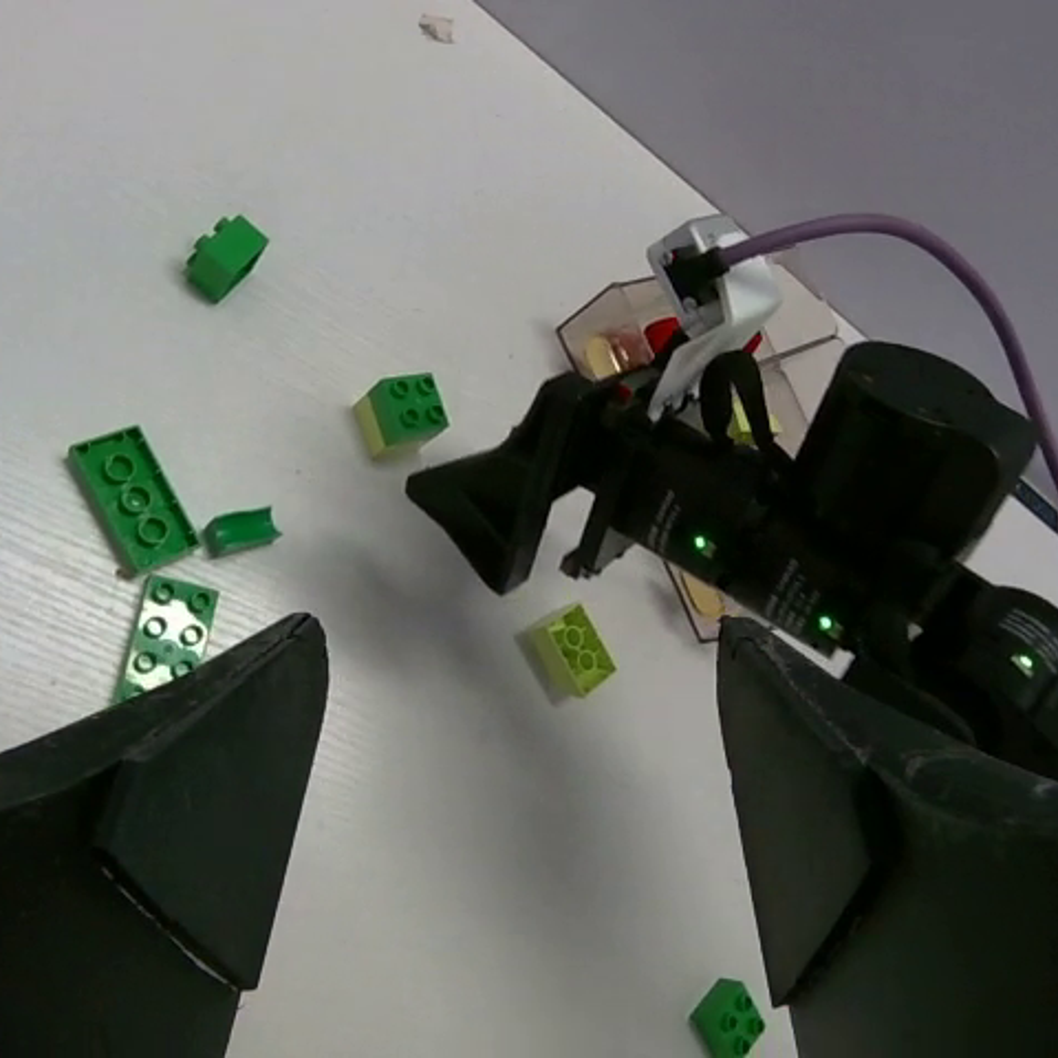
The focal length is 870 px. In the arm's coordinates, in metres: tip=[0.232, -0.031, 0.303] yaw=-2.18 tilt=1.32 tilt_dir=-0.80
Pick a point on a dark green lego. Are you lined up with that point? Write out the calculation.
Dark green lego: pixel (117, 472)
Spot straight below the gripper: (128, 774)
Error right in the image ~ -0.029 m
Error up in the image ~ 0.131 m
Image right, in the arm's axes = (cos(yaw), sin(yaw)) = (cos(-2.18), sin(-2.18)) = (-0.572, -0.820)
Image up, in the arm's axes = (-sin(yaw), cos(yaw)) = (0.820, -0.572)
Move = error right * image right + error up * image up = -0.029 * (-0.572, -0.820) + 0.131 * (0.820, -0.572) = (0.124, -0.051) m
New position = tip + move = (0.232, -0.031) + (0.124, -0.051) = (0.356, -0.082) m
Length of the move = sqrt(0.124**2 + (-0.051)**2) = 0.134 m
Lined up (within 0.02 m)? 0.134 >= 0.02, so no
